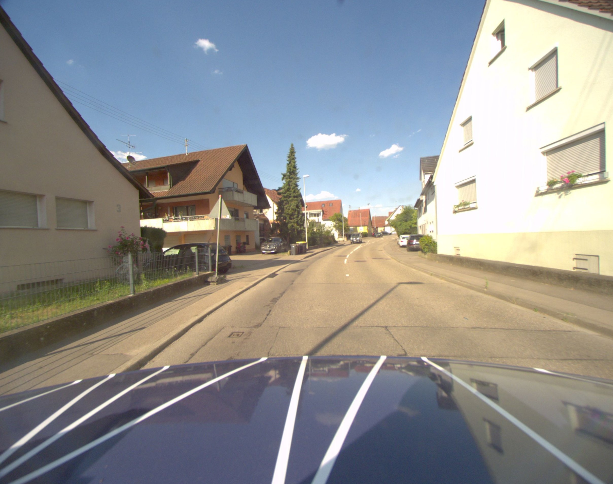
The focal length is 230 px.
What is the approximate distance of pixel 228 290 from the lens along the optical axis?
293 inches

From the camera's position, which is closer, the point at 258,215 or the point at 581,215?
the point at 581,215

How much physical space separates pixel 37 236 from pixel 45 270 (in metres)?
0.98

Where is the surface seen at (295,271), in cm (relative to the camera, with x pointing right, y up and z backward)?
(-58, -151, -1178)

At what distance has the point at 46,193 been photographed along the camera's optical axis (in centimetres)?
670

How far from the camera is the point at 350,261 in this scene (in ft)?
71.1

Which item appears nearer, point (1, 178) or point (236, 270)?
point (1, 178)

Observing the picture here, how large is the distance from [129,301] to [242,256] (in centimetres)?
1622

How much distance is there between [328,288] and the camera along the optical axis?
9.76 metres

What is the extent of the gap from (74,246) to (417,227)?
151 ft

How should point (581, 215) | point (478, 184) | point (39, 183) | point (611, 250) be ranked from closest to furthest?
point (611, 250) → point (581, 215) → point (39, 183) → point (478, 184)

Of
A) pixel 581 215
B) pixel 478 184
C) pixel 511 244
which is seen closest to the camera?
pixel 581 215

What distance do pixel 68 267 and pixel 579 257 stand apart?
1408 cm

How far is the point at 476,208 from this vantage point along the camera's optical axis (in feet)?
31.3

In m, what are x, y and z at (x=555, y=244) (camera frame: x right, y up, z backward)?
(6.67, -0.06, -6.21)

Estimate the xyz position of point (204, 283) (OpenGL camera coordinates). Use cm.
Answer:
(-333, -137, -755)

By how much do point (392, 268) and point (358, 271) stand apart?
2850 millimetres

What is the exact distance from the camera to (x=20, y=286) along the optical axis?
6163 millimetres

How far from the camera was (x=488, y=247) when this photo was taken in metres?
8.66

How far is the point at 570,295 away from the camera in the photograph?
18.4 ft

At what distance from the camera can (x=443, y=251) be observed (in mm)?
11861

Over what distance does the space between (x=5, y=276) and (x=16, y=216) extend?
1634 mm

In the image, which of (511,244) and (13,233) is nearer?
(13,233)
